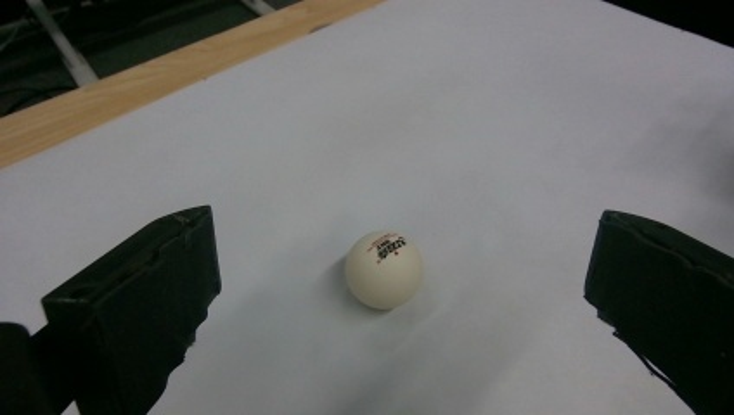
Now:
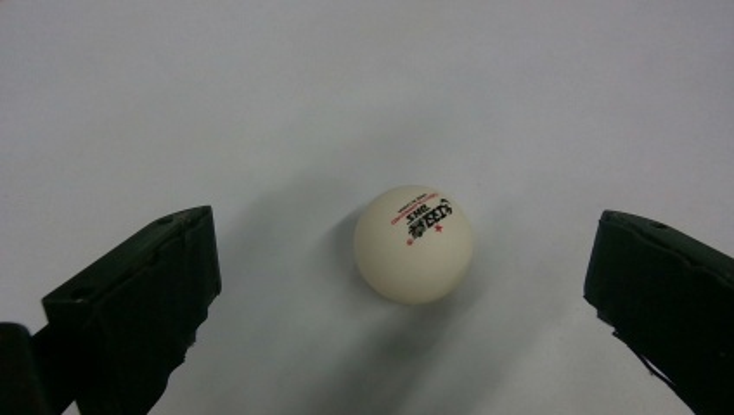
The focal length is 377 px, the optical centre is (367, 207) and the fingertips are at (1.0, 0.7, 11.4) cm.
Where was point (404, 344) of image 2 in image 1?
[384, 342]
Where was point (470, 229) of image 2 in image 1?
[419, 256]
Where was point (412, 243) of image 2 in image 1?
[380, 262]
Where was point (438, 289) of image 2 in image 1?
[401, 295]
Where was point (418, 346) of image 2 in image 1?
[395, 344]
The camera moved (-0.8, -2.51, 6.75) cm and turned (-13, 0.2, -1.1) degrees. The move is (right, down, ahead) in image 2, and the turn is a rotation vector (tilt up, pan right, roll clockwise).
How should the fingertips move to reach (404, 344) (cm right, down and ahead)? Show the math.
In image 1: (384, 342)
Lens distortion: small
Corrected for the turn = (384, 342) rotated by (13, -0.2, 1.1) degrees = (380, 252)
Parallax in y = 252 - 344 = -92 px
Pixels from centre = 252 - 207 = 45 px
Depth = (focal length · move down - pixels from centre · move ahead) / parallax = (377 · (-2.51) - 45 · 6.75) / (-92) = (-946.27 - 303.75) / (-92) = -1250.02 / (-92) = 13.6 cm
Right of the camera = (x - centre x) · depth / focal length = (404 - 367) · 13.6 / 377 = 1.3 cm
Down from the camera = (y - centre y) · depth / focal length = (344 - 207) · 13.6 / 377 = 4.9 cm
Offset = (right, down, depth) - fingertips = (1.3, 4.9, 13.6) - (1.0, 0.7, 11.4) = (0.3, 4.2, 2.2) cm
If I closed now, would that point be between the fingertips? no
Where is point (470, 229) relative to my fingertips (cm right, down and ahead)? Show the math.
In image 1: (419, 256)
Lens distortion: small
Corrected for the turn = (419, 256) rotated by (13, -0.2, 1.1) degrees = (417, 171)
Parallax in y = 171 - 229 = -58 px
Pixels from centre = 171 - 207 = -36 px
Depth = (focal length · move down - pixels from centre · move ahead) / parallax = (377 · (-2.51) - (-36) · 6.75) / (-58) = (-946.27 - (-243)) / (-58) = -703.27 / (-58) = 12.1 cm
Right of the camera = (x - centre x) · depth / focal length = (470 - 367) · 12.1 / 377 = 3.3 cm
Down from the camera = (y - centre y) · depth / focal length = (229 - 207) · 12.1 / 377 = 0.7 cm
Offset = (right, down, depth) - fingertips = (3.3, 0.7, 12.1) - (1.0, 0.7, 11.4) = (2.3, 0.0, 0.7) cm
If I closed now, would that point be between the fingertips? maybe
